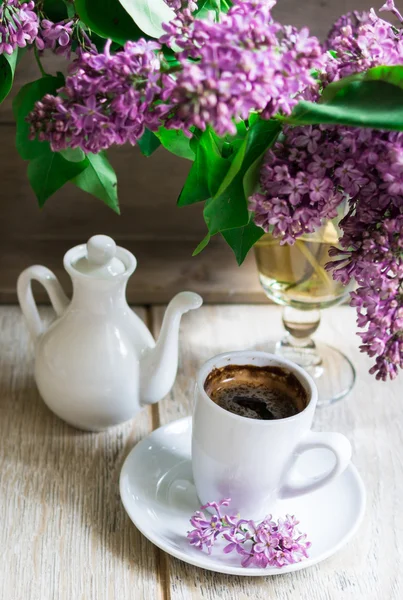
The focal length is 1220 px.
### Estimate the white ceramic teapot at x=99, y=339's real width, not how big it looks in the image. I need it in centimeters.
Approximately 10.6 centimeters.

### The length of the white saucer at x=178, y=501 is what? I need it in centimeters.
Approximately 13.8 centimeters.

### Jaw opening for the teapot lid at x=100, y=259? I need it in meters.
Approximately 0.030 meters.

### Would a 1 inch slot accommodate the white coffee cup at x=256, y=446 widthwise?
No.

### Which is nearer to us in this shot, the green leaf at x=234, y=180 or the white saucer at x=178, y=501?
The green leaf.

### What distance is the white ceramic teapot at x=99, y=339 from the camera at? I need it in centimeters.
Approximately 71.9 centimeters.

